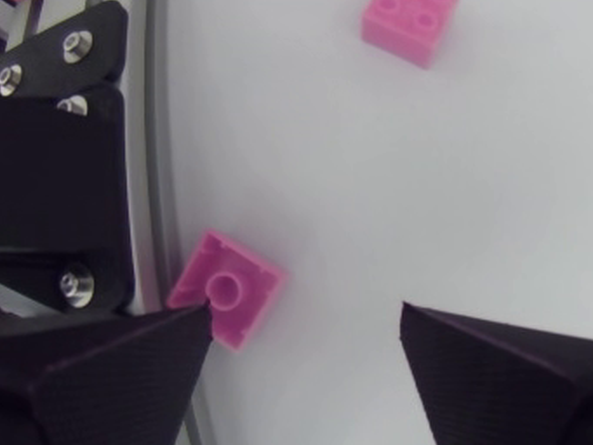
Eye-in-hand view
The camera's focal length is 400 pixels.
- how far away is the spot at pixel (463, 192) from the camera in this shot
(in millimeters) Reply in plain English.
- Measured from the camera, the spot at pixel (463, 192) is 145 mm away.
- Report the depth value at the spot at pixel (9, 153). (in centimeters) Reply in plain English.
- The spot at pixel (9, 153) appears at a camera distance of 8.4 cm.
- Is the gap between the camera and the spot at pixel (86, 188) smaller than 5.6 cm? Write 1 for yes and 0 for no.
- 0
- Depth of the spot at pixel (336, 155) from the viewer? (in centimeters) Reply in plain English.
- The camera is separated from the spot at pixel (336, 155) by 15.4 cm.
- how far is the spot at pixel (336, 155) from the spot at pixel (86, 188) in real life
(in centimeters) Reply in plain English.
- From the spot at pixel (86, 188) to the spot at pixel (336, 155) it is 9.4 cm.
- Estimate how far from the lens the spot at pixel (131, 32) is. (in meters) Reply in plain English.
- Relative to the camera, the spot at pixel (131, 32) sits at a depth of 0.133 m.
